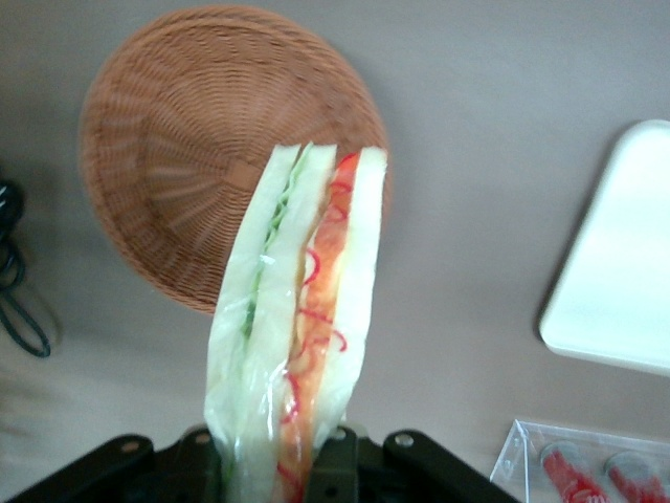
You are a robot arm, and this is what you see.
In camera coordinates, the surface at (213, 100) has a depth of 39.5 centimetres.
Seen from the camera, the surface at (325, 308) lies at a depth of 13.0 centimetres.
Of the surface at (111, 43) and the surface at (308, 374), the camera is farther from the surface at (111, 43).
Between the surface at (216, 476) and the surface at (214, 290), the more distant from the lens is the surface at (214, 290).
